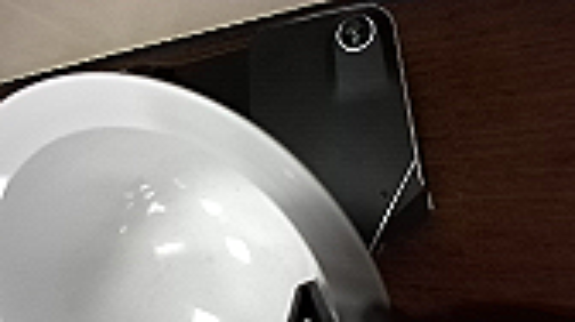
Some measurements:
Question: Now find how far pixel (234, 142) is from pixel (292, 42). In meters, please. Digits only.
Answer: 0.403

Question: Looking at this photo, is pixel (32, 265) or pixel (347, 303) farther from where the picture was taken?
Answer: pixel (32, 265)

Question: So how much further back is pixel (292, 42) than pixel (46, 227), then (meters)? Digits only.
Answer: 0.321

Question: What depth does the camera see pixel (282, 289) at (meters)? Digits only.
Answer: 0.145

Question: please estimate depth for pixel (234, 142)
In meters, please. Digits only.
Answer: 0.109

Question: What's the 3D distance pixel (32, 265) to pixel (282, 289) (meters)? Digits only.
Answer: 0.121

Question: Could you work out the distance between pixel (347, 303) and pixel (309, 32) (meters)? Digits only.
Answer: 0.430

